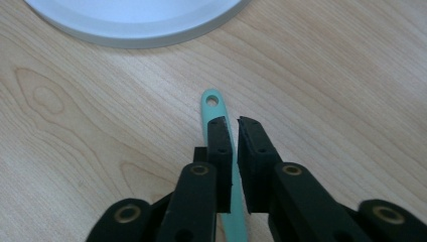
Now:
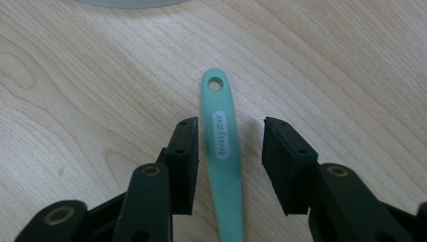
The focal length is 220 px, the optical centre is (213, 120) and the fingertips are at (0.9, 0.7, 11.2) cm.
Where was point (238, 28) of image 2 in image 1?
[227, 59]
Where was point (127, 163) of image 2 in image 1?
[139, 172]
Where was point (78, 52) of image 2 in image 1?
[100, 83]
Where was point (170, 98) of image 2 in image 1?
[176, 115]
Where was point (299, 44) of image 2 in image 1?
[276, 68]
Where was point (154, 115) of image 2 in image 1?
[163, 130]
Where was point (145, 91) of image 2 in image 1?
[155, 110]
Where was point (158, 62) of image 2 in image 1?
[165, 87]
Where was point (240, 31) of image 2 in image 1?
[228, 61]
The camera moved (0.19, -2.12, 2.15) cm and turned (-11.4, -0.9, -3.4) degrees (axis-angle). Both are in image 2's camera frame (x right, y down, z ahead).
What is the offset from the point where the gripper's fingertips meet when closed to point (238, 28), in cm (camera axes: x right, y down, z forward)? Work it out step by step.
Match in image 1: (227, 59)
Lens distortion: small
With the camera's turn undone = (227, 59) rotated by (11.4, 0.9, 3.4) degrees = (237, 9)
Parallax in y = 9 - 28 = -19 px
Pixels from centre = 9 - 120 = -111 px
Depth = (focal length × move down - pixels from centre × move ahead) / parallax = (220 × (-2.12) - (-111) × 2.15) / (-19) = (-466.4 - (-238.65)) / (-19) = -227.75 / (-19) = 12.0 cm
Right of the camera = (x - centre x) × depth / focal length = (238 - 213) × 12.0 / 220 = 1.4 cm
Down from the camera = (y - centre y) × depth / focal length = (28 - 120) × 12.0 / 220 = -5.0 cm
From the fingertips = (right, down, depth) - fingertips = (1.4, -5.0, 12.0) - (0.9, 0.7, 11.2) = (0.5, -5.7, 0.8) cm
If I closed now, would that point be between the fingertips? no
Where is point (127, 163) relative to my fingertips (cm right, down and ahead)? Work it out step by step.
Match in image 1: (139, 172)
Lens distortion: small
With the camera's turn undone = (139, 172) rotated by (11.4, 0.9, 3.4) degrees = (143, 123)
Parallax in y = 123 - 163 = -40 px
Pixels from centre = 123 - 120 = 3 px
Depth = (focal length × move down - pixels from centre × move ahead) / parallax = (220 × (-2.12) - 3 × 2.15) / (-40) = (-466.4 - 6.45) / (-40) = -472.85 / (-40) = 11.8 cm
Right of the camera = (x - centre x) × depth / focal length = (127 - 213) × 11.8 / 220 = -4.6 cm
Down from the camera = (y - centre y) × depth / focal length = (163 - 120) × 11.8 / 220 = 2.3 cm
From the fingertips = (right, down, depth) - fingertips = (-4.6, 2.3, 11.8) - (0.9, 0.7, 11.2) = (-5.5, 1.6, 0.6) cm
If I closed now, would that point be between the fingertips? no
